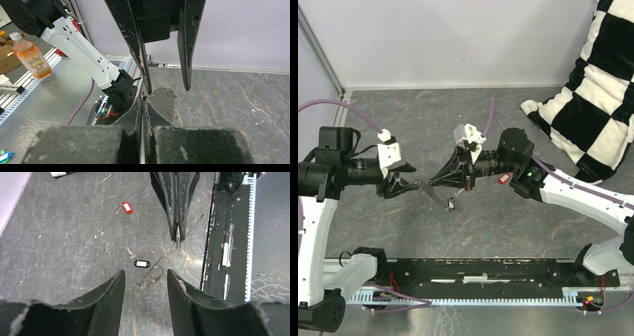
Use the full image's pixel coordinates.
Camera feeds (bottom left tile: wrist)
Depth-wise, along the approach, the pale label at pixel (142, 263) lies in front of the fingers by 0.181 meters.
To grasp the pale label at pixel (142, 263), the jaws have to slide left.
